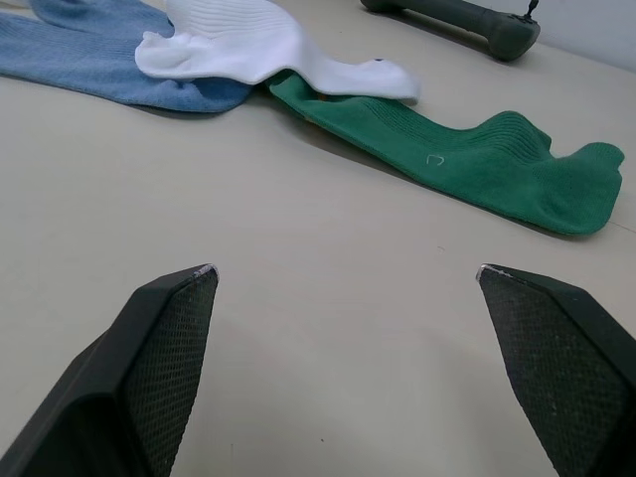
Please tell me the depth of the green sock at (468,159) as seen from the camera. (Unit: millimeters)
Roughly 217 millimeters
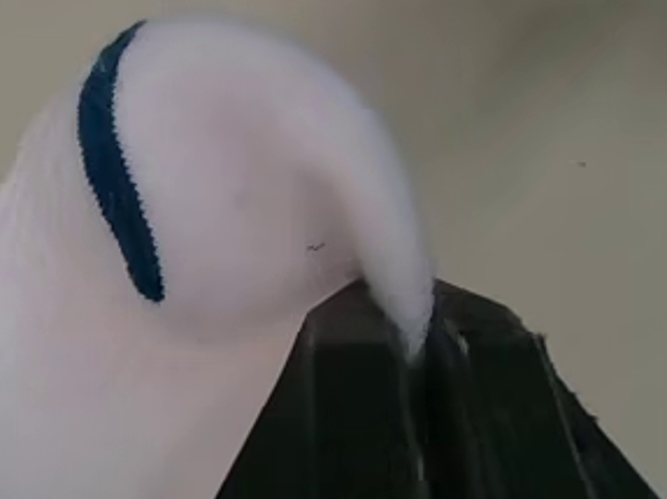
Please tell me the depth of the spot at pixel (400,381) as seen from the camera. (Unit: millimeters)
Roughly 72 millimeters
